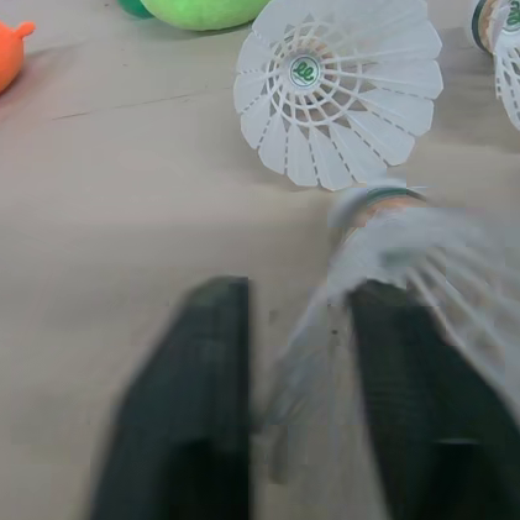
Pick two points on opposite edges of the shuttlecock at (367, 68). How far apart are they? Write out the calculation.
Actual size: about 7.1 cm
Opposite edges: (236, 108), (439, 47)
Size in the image = sqrt((439 - 236)^2 + (108 - 47)^2) = 212 px
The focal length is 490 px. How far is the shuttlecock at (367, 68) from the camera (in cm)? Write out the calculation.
Distance from the camera = focal length * actual size / size in the image = 490 * 7.1 / 212 = 16.4 cm
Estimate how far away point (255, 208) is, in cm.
17.8
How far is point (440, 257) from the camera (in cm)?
12.0
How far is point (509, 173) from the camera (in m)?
0.151
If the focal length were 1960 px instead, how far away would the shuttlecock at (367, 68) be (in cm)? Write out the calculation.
Distance from the camera = focal length * actual size / size in the image = 1960 * 7.1 / 212 = 65.6 cm
